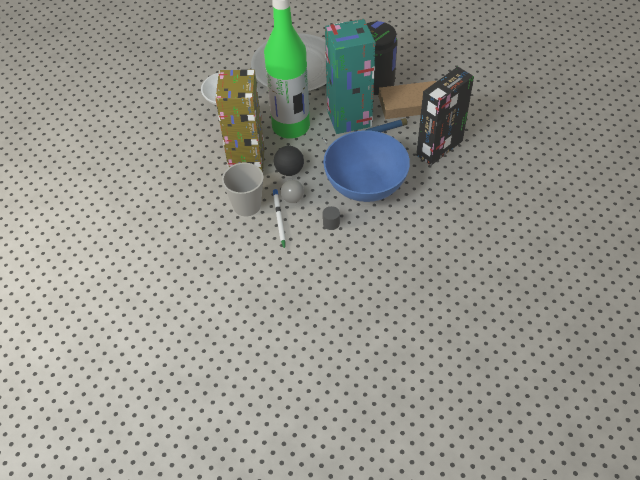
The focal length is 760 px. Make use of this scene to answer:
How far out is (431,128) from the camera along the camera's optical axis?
1370mm

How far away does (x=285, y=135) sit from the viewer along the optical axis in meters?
1.488

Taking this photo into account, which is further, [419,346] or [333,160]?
[333,160]

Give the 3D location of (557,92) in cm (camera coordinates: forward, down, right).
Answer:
(155.2, -30.2, 48.6)

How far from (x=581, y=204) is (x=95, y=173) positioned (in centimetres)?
90.8

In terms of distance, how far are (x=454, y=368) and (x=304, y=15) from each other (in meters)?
0.926

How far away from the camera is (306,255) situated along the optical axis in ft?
4.339

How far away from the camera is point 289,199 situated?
4.491 ft

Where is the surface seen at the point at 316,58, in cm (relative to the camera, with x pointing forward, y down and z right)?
(162.9, -38.9, -0.8)

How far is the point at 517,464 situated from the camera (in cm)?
109.1

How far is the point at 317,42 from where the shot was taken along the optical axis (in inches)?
64.87

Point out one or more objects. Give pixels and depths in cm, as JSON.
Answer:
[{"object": "marker", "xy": [389, 125], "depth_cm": 149.0}, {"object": "bowl", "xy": [366, 165], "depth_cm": 143.7}]

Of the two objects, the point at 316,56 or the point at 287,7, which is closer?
the point at 287,7

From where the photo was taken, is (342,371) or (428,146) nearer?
(342,371)

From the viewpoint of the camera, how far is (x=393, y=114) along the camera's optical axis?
1.510 m

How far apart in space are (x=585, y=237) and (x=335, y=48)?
1.802 ft

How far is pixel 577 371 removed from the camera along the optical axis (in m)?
1.176

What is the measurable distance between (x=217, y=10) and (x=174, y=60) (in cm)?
19.0
